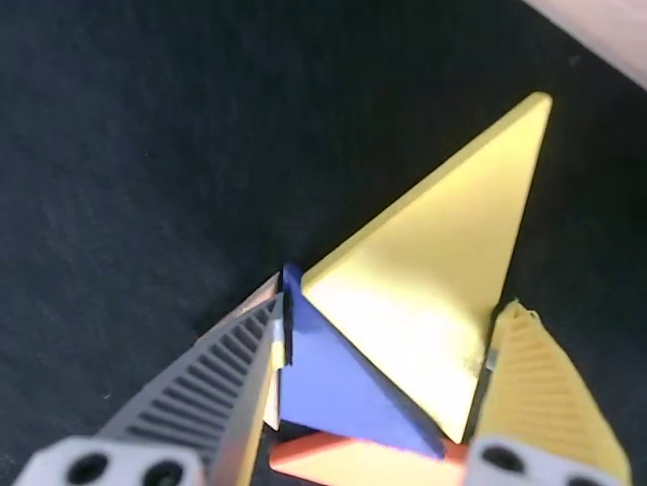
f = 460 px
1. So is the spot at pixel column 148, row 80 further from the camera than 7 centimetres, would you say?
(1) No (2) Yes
2
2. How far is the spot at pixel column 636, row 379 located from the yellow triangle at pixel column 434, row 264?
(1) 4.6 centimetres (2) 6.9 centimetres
2
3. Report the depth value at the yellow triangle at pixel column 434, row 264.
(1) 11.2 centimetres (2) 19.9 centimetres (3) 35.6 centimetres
1
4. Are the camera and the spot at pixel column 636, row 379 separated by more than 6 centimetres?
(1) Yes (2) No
1
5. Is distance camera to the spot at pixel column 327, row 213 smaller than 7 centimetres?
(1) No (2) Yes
1
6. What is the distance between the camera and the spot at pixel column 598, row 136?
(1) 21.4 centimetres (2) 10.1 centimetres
2
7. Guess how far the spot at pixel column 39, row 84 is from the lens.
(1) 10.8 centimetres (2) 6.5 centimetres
1
